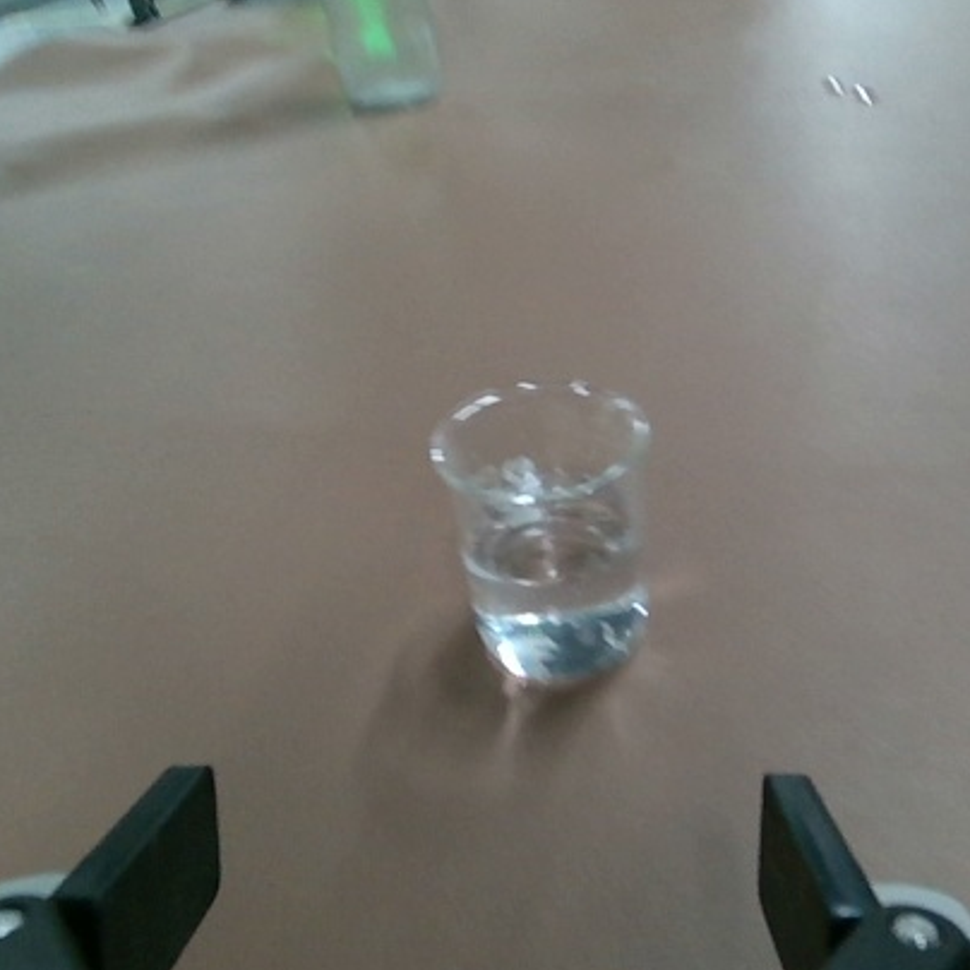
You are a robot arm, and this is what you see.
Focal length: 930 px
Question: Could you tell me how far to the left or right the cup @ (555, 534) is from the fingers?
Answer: right: 11 millimeters

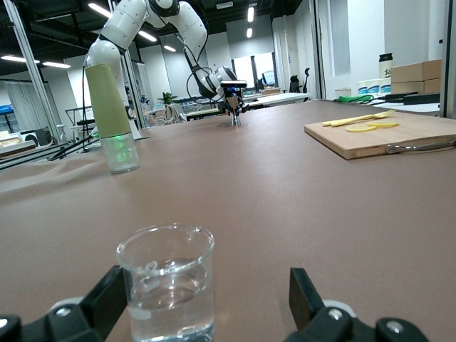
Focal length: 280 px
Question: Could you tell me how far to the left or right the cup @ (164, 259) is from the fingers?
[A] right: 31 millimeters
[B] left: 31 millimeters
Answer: B

